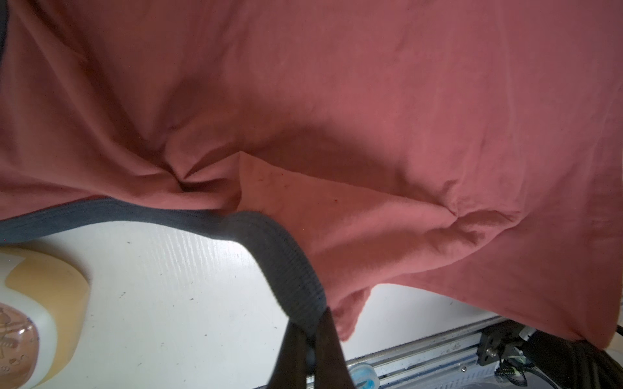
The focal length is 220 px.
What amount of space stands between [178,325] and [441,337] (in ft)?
1.133

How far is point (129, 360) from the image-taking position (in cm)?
20.6

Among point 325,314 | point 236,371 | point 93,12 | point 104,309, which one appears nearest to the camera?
point 325,314

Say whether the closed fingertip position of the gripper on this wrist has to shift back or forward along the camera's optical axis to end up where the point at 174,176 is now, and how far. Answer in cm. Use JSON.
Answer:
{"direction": "forward", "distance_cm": 6.7}

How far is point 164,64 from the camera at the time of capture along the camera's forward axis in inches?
5.47

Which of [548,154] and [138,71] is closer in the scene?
[138,71]

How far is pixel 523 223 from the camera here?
0.267 m

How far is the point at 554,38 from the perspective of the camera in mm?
199

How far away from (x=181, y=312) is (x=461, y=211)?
0.984 ft

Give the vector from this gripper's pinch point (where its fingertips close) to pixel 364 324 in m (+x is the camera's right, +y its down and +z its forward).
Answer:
(0.068, 0.102, 0.178)

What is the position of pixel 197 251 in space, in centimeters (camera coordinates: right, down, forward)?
(-10.1, 4.8, 19.4)

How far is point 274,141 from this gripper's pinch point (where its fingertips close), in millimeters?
121

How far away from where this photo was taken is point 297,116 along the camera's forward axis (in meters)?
0.168

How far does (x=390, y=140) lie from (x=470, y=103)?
86mm

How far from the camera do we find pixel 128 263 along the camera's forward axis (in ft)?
0.594

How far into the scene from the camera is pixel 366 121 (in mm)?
180

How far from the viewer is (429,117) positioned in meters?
0.193

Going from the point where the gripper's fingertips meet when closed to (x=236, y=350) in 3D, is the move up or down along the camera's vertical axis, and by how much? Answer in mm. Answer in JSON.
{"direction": "down", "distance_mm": 108}

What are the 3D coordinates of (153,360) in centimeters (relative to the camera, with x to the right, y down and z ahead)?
(-15.4, 15.3, 21.3)

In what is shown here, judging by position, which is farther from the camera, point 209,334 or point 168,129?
point 209,334

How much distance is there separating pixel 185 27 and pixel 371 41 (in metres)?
0.128

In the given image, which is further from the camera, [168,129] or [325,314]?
[168,129]

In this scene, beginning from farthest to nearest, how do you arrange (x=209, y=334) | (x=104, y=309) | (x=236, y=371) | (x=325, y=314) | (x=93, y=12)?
(x=236, y=371), (x=209, y=334), (x=104, y=309), (x=93, y=12), (x=325, y=314)

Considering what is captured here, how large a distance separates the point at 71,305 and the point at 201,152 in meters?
0.136

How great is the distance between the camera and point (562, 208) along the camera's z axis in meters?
0.263

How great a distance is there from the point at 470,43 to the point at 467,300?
26.7 centimetres

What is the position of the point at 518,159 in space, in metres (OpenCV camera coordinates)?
(0.217, -0.034, 0.227)
